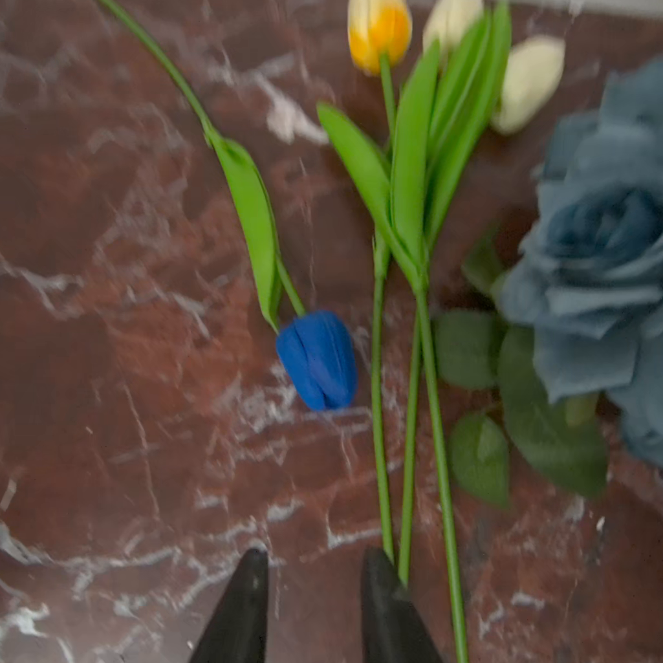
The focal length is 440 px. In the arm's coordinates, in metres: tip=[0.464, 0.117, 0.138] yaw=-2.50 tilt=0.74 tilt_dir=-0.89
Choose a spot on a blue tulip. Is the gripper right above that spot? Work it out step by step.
Blue tulip: pixel (314, 341)
Spot straight below the gripper: (324, 501)
Offset right in the image ≈ -0.003 m
Offset up in the image ≈ 0.067 m
Image right, in the arm's axes = (cos(yaw), sin(yaw)) = (cos(-2.50), sin(-2.50)) = (-0.801, -0.598)
Image up, in the arm's axes = (-sin(yaw), cos(yaw)) = (0.598, -0.801)
Move = offset right * image right + offset up * image up = -0.003 * (-0.801, -0.598) + 0.067 * (0.598, -0.801) = (0.042, -0.052) m
Goal = tip + move = (0.464, 0.117) + (0.042, -0.052) = (0.506, 0.065) m
Length of the move = sqrt(0.042^2 + (-0.052)^2) = 0.067 m
Lined up (within 0.02 m)? 0.067 >= 0.02, so no
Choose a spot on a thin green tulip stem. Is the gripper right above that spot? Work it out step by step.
Thin green tulip stem: pixel (422, 301)
Spot straight below the gripper: (324, 501)
Offset right in the image ≈ 0.050 m
Offset up in the image ≈ 0.089 m
Image right, in the arm's axes = (cos(yaw), sin(yaw)) = (cos(-2.50), sin(-2.50)) = (-0.801, -0.598)
Image up, in the arm's axes = (-sin(yaw), cos(yaw)) = (0.598, -0.801)
Move = offset right * image right + offset up * image up = 0.050 * (-0.801, -0.598) + 0.089 * (0.598, -0.801) = (0.013, -0.101) m
Goal = tip + move = (0.464, 0.117) + (0.013, -0.101) = (0.477, 0.016) m
Length of the move = sqrt(0.013^2 + (-0.101)^2) = 0.102 m
Lined up (within 0.02 m)? 0.102 >= 0.02, so no
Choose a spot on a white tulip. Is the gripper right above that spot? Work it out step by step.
White tulip: pixel (456, 10)
Spot straight below the gripper: (324, 501)
Offset right in the image ≈ 0.070 m
Offset up in the image ≈ 0.225 m
Image right, in the arm's axes = (cos(yaw), sin(yaw)) = (cos(-2.50), sin(-2.50)) = (-0.801, -0.598)
Image up, in the arm's axes = (-sin(yaw), cos(yaw)) = (0.598, -0.801)
Move = offset right * image right + offset up * image up = 0.070 * (-0.801, -0.598) + 0.225 * (0.598, -0.801) = (0.078, -0.222) m
Goal = tip + move = (0.464, 0.117) + (0.078, -0.222) = (0.542, -0.105) m
Length of the move = sqrt(0.078^2 + (-0.222)^2) = 0.235 m
Lined up (within 0.02 m)? 0.235 >= 0.02, so no
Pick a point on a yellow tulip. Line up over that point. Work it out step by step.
Yellow tulip: pixel (379, 18)
Spot straight below the gripper: (324, 501)
Offset right in the image ≈ 0.030 m
Offset up in the image ≈ 0.220 m
Image right, in the arm's axes = (cos(yaw), sin(yaw)) = (cos(-2.50), sin(-2.50)) = (-0.801, -0.598)
Image up, in the arm's axes = (-sin(yaw), cos(yaw)) = (0.598, -0.801)
Move = offset right * image right + offset up * image up = 0.030 * (-0.801, -0.598) + 0.220 * (0.598, -0.801) = (0.108, -0.194) m
Goal = tip + move = (0.464, 0.117) + (0.108, -0.194) = (0.572, -0.077) m
Length of the move = sqrt(0.108^2 + (-0.194)^2) = 0.222 m
Lined up before the move (within 0.02 m)? 0.222 >= 0.02, so no
